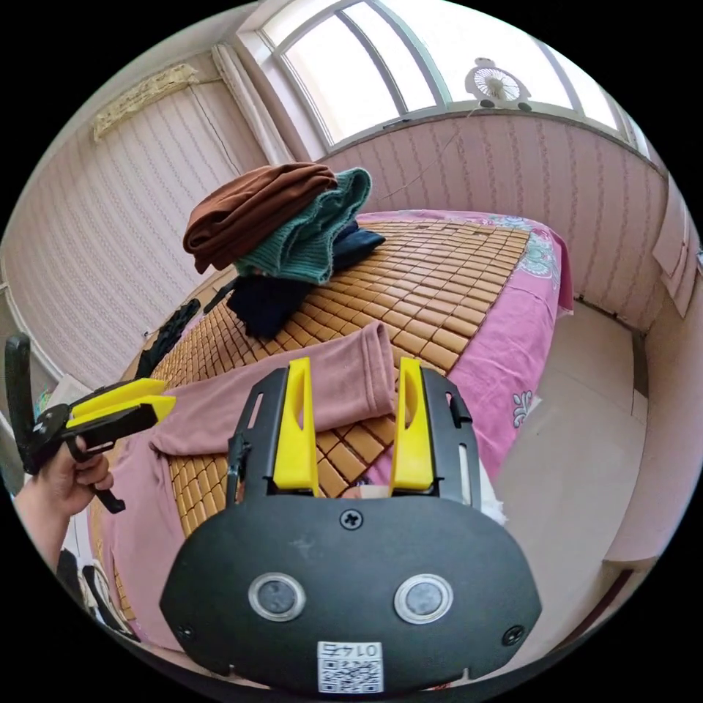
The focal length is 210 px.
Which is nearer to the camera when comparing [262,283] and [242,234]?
[242,234]

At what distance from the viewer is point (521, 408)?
0.584ft

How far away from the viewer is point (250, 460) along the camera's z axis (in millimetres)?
63

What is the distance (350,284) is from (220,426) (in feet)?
1.14

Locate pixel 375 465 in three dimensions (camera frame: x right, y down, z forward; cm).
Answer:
(2.1, 10.1, 18.0)

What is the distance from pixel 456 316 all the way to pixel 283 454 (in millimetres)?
260

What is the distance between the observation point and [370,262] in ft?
1.44

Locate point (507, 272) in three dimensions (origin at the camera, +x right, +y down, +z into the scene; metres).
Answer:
(0.255, -0.142, 0.265)

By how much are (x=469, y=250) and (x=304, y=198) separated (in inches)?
12.79

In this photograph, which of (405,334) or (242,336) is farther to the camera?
(242,336)

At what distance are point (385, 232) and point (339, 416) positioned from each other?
1.832 feet

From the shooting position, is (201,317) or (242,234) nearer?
(242,234)

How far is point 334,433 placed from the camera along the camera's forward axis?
21.3 cm

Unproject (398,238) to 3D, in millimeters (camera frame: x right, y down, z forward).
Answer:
(118, -319, 483)

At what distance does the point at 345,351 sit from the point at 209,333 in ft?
1.86

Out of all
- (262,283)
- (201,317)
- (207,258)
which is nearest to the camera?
(207,258)

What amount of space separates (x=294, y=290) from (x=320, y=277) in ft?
0.27

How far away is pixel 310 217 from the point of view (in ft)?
0.96

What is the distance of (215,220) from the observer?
22.0cm

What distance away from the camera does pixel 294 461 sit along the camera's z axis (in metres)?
0.06

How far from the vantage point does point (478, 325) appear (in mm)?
228

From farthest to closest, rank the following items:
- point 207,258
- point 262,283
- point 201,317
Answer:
point 201,317
point 262,283
point 207,258

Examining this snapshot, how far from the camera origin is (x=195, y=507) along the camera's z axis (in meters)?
0.20
